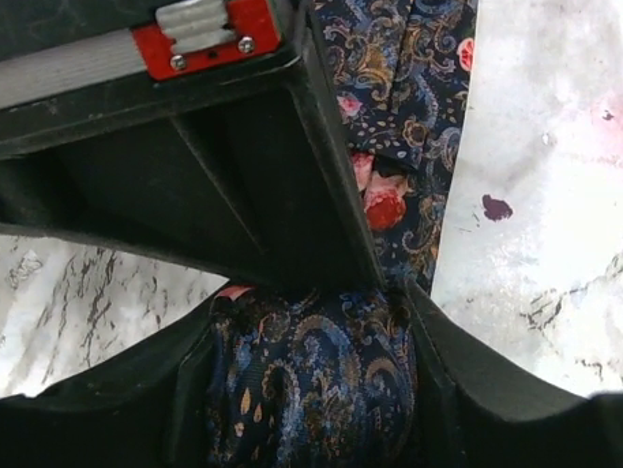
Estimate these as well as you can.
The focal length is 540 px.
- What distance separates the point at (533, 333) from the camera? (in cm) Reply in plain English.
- 15.0 cm, roughly.
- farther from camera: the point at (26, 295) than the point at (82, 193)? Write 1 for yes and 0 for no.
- 1
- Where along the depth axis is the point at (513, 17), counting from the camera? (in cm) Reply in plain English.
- It's about 17.5 cm away.
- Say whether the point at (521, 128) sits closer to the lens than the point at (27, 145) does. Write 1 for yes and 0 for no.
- 0
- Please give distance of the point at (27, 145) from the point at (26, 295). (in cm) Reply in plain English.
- It's about 8.8 cm.
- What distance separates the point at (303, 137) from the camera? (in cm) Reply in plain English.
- About 10.0 cm from the camera.
